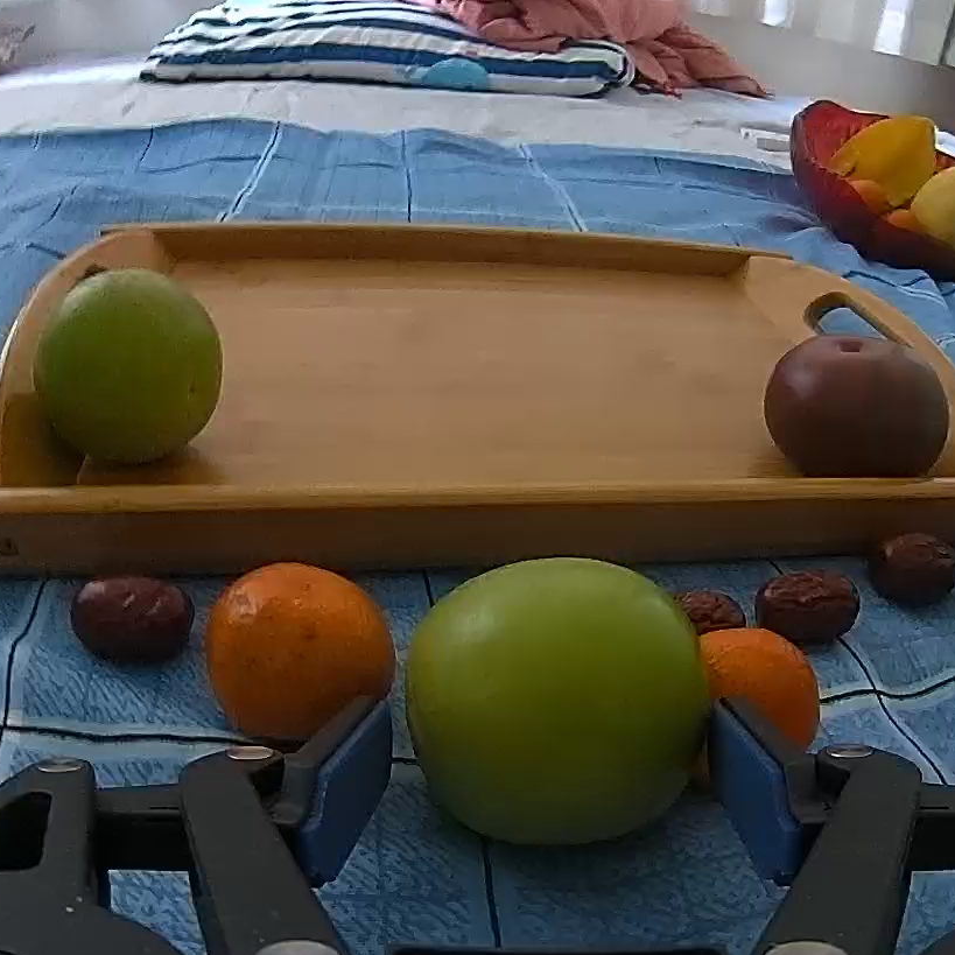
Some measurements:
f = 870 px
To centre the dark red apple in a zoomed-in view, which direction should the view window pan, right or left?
right
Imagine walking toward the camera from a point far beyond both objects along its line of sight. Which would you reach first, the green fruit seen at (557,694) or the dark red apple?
the dark red apple
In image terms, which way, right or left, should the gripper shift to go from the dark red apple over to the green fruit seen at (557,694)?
left
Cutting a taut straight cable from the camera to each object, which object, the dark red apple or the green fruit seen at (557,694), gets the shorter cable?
the green fruit
